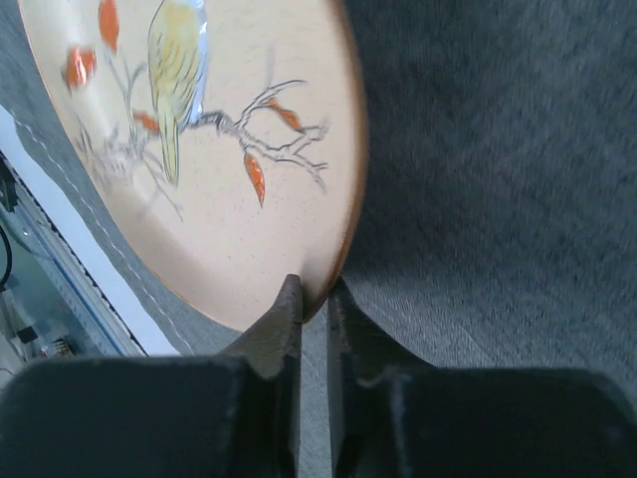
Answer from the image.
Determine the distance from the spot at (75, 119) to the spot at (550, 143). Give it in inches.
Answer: 9.3
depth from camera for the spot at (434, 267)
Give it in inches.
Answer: 5.3
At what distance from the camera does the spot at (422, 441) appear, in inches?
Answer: 1.2
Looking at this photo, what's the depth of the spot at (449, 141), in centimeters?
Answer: 11.4
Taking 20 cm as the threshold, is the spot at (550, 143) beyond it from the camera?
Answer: Nope.
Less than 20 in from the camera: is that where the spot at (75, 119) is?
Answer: Yep.
